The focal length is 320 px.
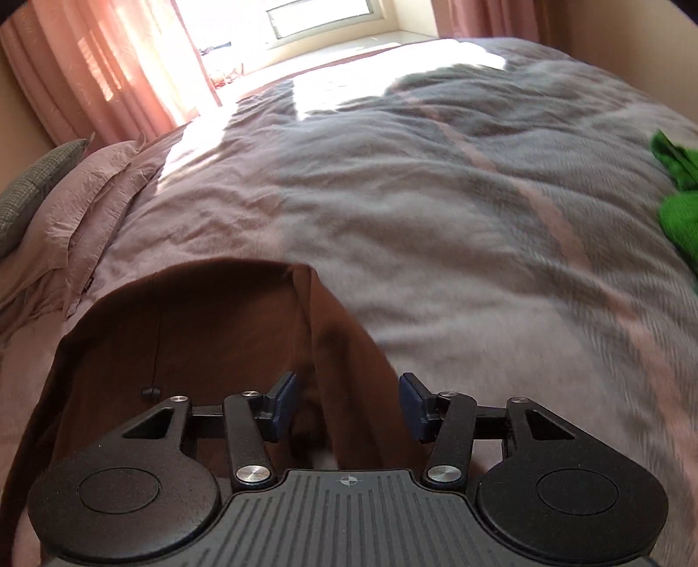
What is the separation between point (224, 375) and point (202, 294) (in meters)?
0.11

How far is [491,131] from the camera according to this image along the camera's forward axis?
1.347 ft

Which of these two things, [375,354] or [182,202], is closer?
[375,354]

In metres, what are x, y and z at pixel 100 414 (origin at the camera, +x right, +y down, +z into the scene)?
(-0.288, 0.129, 0.283)

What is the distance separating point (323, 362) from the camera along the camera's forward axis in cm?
21.1

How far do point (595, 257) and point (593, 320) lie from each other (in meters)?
0.08

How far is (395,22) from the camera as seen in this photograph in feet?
5.31

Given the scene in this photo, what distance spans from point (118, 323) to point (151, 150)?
2.552ft

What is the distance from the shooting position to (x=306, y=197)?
1.324ft

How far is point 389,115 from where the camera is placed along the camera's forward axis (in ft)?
1.64

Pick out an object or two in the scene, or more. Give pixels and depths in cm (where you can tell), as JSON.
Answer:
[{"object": "grey blanket", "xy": [458, 210], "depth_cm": 31.1}, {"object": "green cloth", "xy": [681, 196]}]

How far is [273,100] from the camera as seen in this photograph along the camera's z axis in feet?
2.46

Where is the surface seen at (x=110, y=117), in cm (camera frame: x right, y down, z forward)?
(-120.8, -93.9, 112.6)

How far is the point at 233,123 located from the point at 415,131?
1.740ft

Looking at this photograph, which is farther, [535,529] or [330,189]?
[330,189]

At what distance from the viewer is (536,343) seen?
0.668 ft

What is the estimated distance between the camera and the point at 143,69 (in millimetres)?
1014

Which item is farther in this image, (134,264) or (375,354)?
(134,264)
